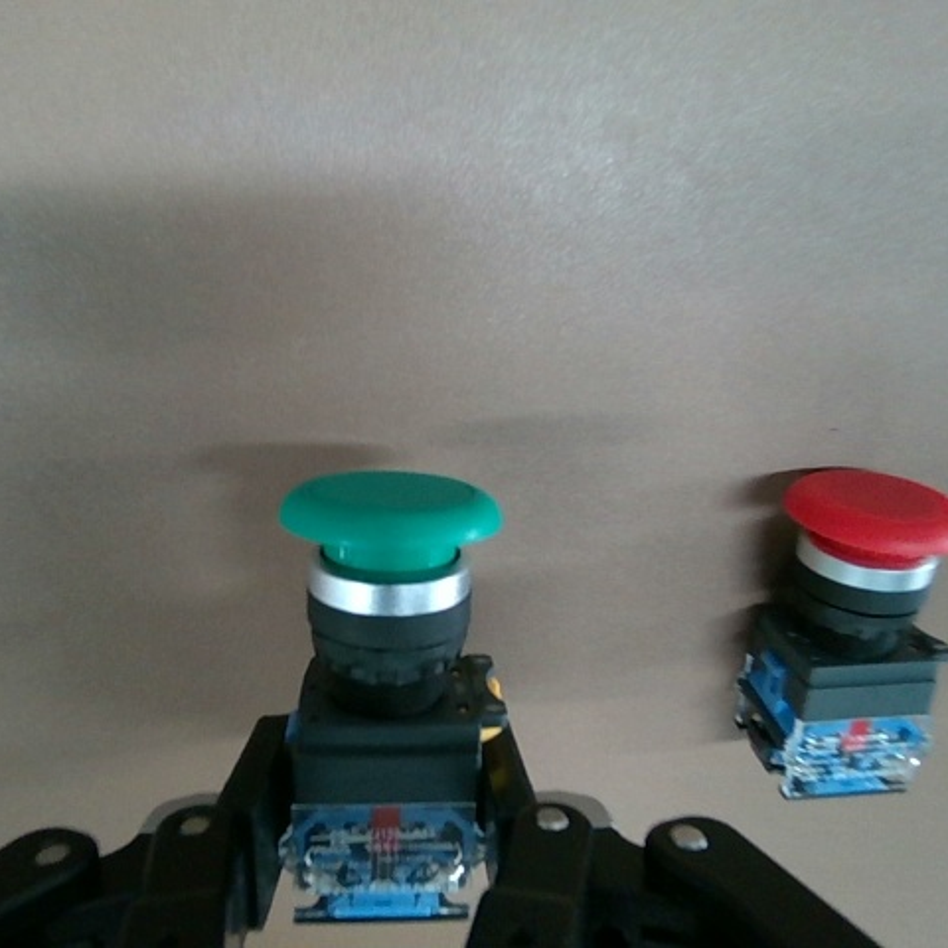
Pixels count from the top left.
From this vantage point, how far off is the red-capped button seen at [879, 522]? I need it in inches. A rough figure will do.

It's roughly 7 in from the lens.

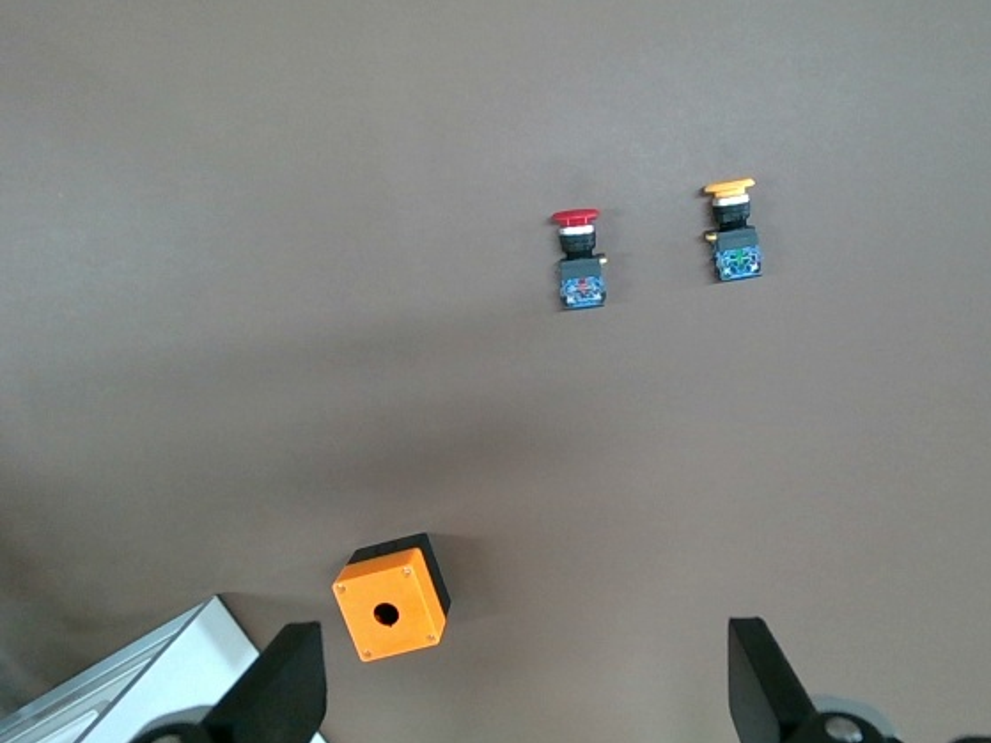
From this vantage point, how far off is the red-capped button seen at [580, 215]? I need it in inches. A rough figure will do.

It's roughly 21 in from the lens.

